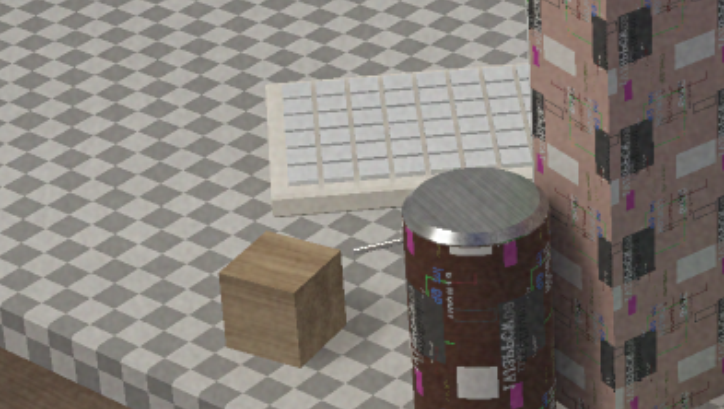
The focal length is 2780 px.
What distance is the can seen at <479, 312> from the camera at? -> Its depth is about 1.23 m.
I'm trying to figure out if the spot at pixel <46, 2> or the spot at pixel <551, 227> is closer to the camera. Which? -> The spot at pixel <551, 227> is in front.
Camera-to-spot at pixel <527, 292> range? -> Close to 1.24 m.
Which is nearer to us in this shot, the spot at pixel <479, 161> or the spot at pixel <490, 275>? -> The nearer one is the spot at pixel <490, 275>.
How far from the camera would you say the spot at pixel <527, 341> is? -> Approximately 1.25 m.
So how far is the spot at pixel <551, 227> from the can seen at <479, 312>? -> Best guess: 0.06 m.
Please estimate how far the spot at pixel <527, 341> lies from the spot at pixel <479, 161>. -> It comes to 0.25 m.
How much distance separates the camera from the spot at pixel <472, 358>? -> It's about 1.25 m away.
